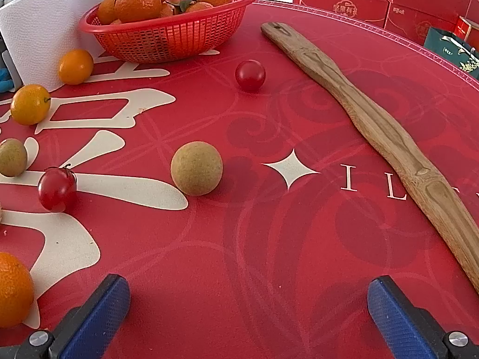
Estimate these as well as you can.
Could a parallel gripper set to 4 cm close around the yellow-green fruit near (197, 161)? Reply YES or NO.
YES.
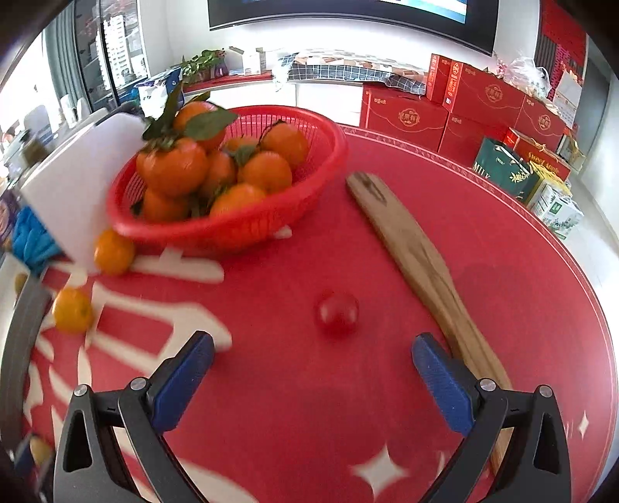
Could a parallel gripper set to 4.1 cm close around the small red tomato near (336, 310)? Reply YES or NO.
YES.
